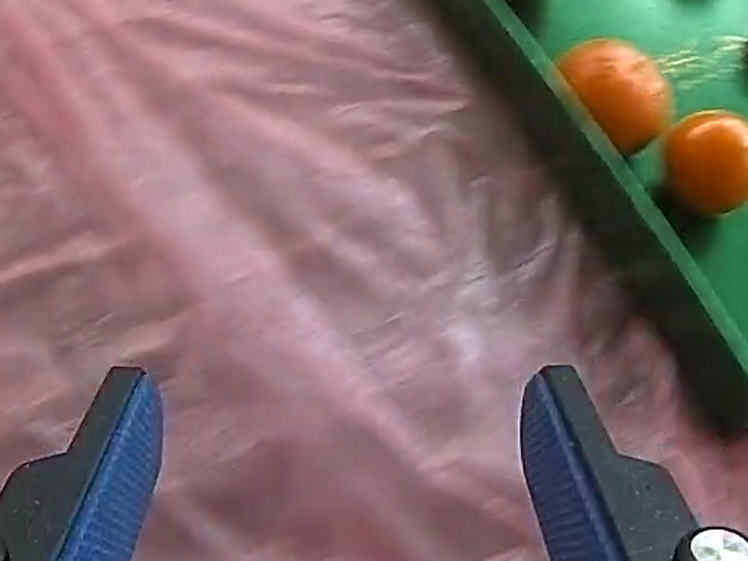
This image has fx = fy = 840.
Hit the orange located at (621, 89) from its left side, as seen in the image: would it move toward the picture's middle? Answer in JSON.
Answer: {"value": "no"}
Which side of the orange located at (621, 89) would you tap to send it toward the middle of the picture, right or left? Answer in JSON.
Answer: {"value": "right"}
